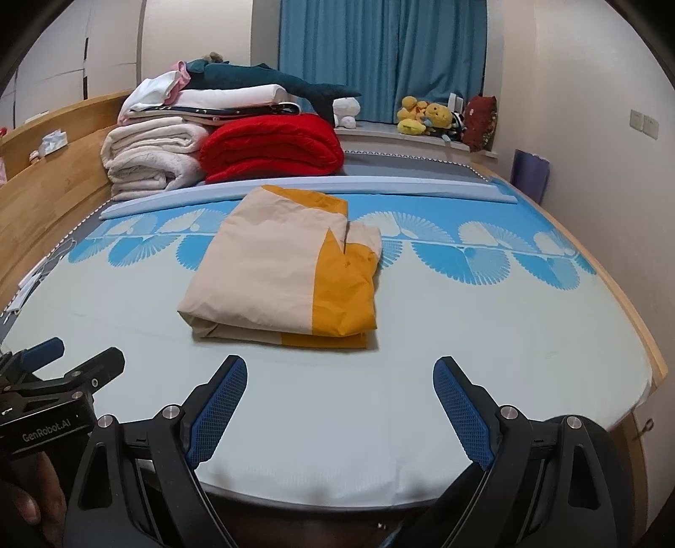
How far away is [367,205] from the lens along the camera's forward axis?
0.760 meters

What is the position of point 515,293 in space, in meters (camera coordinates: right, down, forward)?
(0.382, 0.017, 0.470)

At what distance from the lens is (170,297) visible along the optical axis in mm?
433

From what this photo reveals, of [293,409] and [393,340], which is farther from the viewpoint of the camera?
[393,340]

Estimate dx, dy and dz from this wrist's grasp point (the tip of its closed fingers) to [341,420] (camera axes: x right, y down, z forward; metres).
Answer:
(0.002, 0.125, 0.153)

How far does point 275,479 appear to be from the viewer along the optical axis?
22.0 centimetres

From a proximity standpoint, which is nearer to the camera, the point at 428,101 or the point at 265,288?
the point at 265,288

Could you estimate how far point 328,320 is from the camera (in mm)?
341

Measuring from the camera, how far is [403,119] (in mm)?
1287

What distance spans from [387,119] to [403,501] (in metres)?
2.195

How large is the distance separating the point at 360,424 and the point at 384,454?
0.048m

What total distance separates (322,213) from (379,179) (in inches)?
19.09

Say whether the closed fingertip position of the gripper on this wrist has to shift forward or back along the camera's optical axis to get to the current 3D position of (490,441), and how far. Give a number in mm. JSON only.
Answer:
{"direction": "back", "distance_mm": 67}

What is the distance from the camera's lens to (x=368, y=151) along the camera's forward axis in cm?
133.3

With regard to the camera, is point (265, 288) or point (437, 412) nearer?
point (437, 412)

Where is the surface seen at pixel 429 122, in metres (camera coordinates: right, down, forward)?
(0.530, -0.957, 1.245)

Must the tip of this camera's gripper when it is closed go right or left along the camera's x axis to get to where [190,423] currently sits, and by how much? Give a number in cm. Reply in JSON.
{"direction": "left", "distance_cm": 5.1}

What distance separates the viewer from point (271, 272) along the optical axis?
1.275 feet

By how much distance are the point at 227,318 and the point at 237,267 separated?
0.092 m

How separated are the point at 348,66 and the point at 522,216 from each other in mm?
1687

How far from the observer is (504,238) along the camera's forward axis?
64.9 cm

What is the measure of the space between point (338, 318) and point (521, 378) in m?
0.308

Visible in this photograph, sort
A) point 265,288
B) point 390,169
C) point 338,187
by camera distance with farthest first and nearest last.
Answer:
point 390,169 → point 338,187 → point 265,288

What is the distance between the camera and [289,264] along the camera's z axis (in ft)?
1.325

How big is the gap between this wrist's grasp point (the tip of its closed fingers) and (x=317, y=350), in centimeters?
24.1

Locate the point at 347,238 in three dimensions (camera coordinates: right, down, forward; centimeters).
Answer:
(1.6, -9.0, 49.8)

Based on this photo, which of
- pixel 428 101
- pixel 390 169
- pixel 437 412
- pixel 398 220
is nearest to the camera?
pixel 437 412
